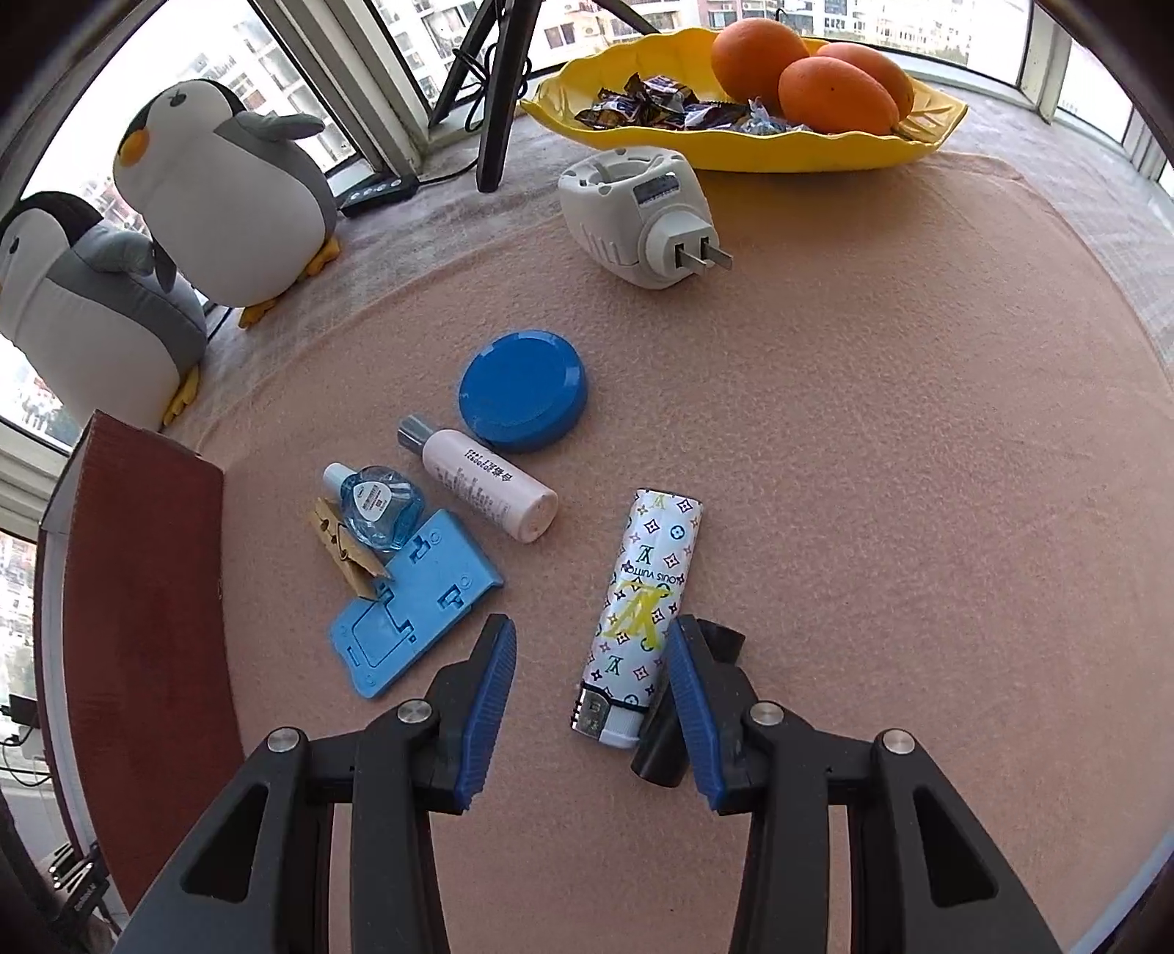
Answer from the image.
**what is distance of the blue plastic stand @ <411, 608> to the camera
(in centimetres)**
That's 15.5 centimetres.

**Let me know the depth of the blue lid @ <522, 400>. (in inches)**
6.4 inches or so.

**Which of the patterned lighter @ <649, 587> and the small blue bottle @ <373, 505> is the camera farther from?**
It's the small blue bottle.

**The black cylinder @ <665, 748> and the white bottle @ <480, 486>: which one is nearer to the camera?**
the black cylinder

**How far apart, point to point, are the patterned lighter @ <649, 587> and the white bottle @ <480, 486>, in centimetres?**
approx 6.4 centimetres

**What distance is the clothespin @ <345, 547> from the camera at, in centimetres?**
Depth: 15.9 centimetres.

